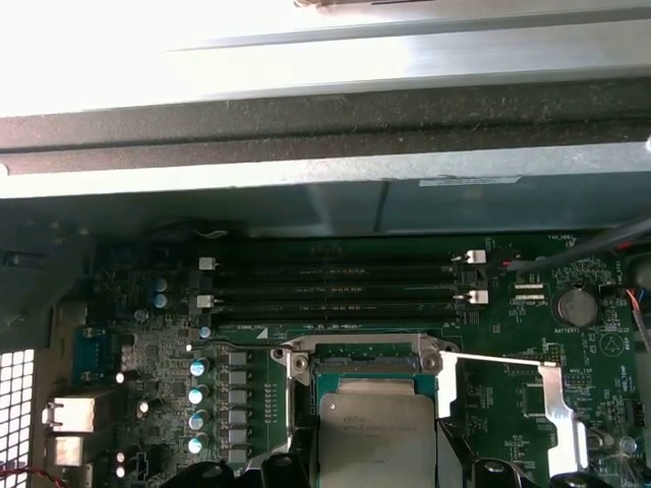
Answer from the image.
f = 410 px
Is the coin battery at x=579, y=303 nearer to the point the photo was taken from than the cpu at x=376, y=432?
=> Nope
